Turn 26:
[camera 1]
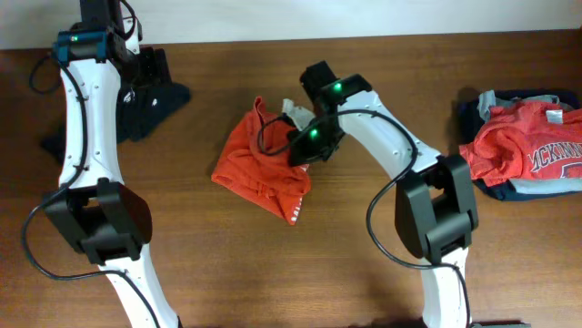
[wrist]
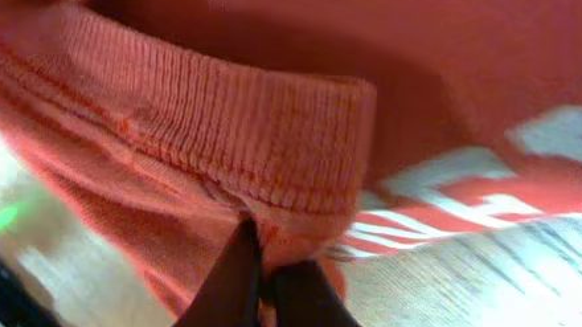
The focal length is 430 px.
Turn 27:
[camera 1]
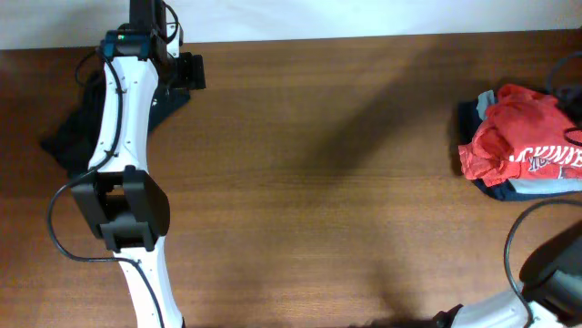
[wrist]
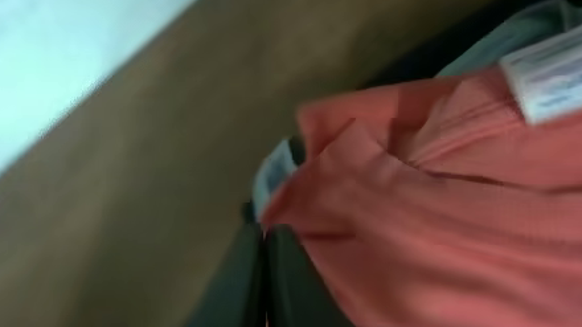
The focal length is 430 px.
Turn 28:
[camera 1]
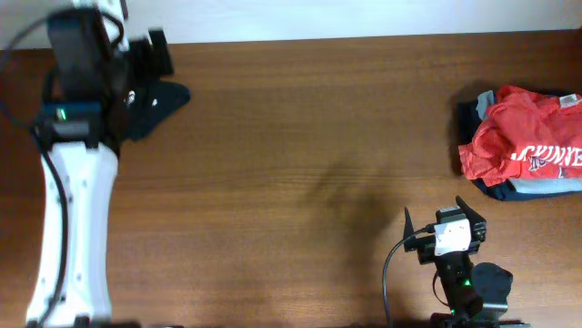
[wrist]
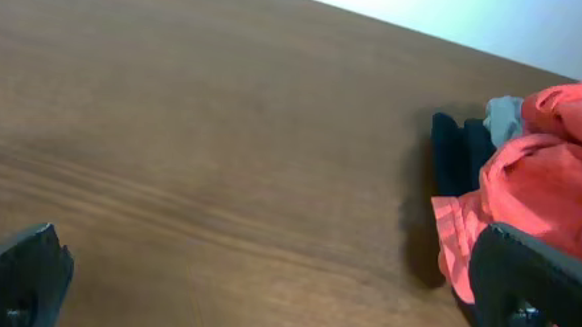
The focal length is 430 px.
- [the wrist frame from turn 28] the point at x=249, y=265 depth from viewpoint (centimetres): 27.9
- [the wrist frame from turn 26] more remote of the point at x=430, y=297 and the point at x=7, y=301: point at x=7, y=301
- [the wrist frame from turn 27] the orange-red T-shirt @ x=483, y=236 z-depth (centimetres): 18.5
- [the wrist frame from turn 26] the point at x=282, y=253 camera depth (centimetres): 8.1
